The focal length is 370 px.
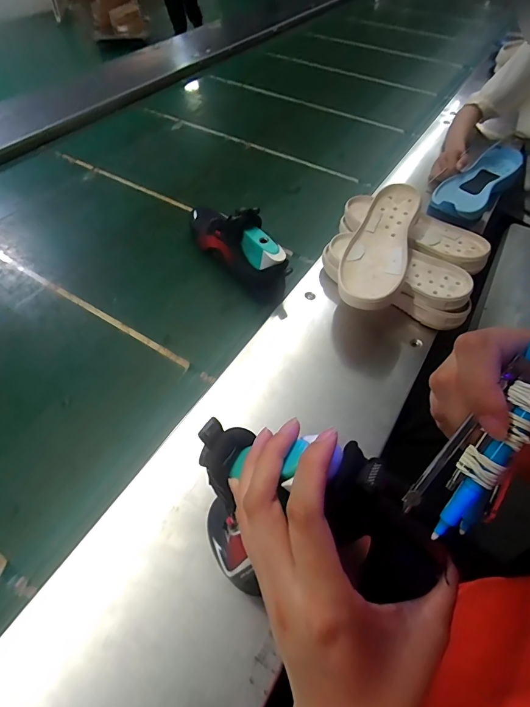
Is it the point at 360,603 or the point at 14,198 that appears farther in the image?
the point at 14,198

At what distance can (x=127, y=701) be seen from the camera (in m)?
0.32

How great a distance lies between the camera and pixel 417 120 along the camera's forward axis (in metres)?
1.19

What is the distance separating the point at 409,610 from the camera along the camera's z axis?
0.18 metres

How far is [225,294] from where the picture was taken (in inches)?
24.43

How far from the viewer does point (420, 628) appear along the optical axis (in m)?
0.17

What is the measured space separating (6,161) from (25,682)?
0.98 metres

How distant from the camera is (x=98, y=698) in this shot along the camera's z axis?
0.32 metres

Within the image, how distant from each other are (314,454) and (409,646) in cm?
9.7

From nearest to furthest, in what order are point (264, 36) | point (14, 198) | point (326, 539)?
point (326, 539)
point (14, 198)
point (264, 36)

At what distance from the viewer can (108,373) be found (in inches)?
21.94

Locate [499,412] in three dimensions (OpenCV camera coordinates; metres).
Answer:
(0.101, 0.025, 0.159)

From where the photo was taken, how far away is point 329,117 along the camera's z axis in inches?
40.80

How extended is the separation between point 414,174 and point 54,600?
1009 millimetres

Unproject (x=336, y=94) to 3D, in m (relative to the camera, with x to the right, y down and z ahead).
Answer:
(0.231, -0.838, 1.197)

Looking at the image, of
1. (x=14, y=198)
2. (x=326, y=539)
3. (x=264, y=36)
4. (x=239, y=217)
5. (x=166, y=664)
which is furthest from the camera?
(x=264, y=36)

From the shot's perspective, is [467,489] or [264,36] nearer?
[467,489]

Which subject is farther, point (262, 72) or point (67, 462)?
point (262, 72)

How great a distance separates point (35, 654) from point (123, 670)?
8.4 cm

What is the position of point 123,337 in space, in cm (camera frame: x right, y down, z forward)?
(-22.3, -2.4, 58.4)

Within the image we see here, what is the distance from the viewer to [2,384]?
54.7 cm

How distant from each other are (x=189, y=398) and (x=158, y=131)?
792mm

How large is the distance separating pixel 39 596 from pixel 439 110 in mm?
1476
